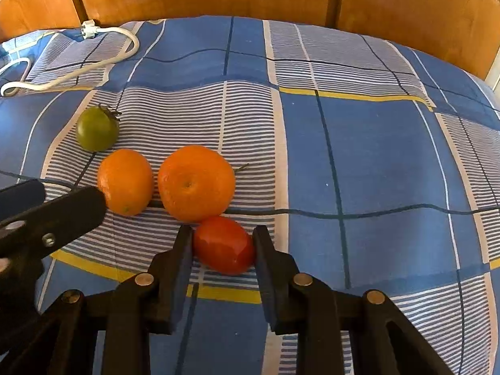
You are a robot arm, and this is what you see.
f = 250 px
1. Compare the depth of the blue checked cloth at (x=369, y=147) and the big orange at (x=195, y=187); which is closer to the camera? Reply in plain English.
When the blue checked cloth at (x=369, y=147) and the big orange at (x=195, y=187) are compared by distance to the camera, the closer is the big orange.
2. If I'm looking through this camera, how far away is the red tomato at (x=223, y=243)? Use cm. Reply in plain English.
The z-distance from the camera to the red tomato at (x=223, y=243) is 10.6 cm.
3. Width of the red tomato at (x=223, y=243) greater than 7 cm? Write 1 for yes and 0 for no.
0
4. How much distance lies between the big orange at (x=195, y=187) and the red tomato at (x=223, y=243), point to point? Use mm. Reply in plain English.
The distance separating the big orange at (x=195, y=187) and the red tomato at (x=223, y=243) is roughly 29 mm.
